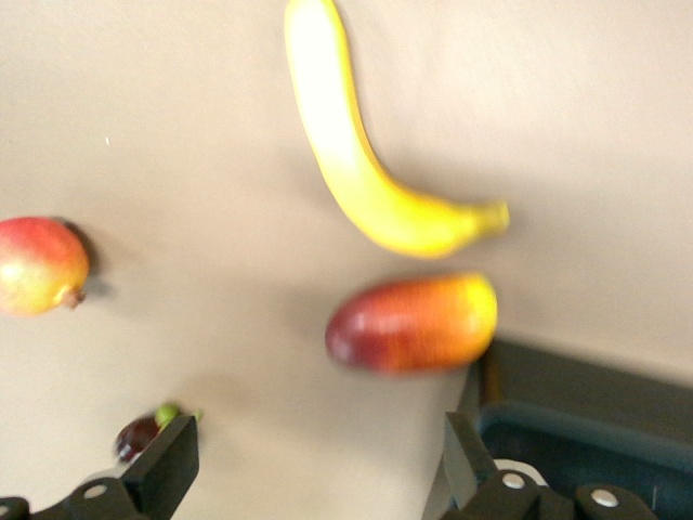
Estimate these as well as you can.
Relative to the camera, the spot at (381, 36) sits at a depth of 262 mm.
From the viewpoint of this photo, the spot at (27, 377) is 438 mm away.
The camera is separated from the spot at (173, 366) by 389 mm.
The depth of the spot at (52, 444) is 467 mm.
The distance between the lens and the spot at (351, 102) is 263 mm.
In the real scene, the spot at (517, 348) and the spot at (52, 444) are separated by 504 mm, point to point.
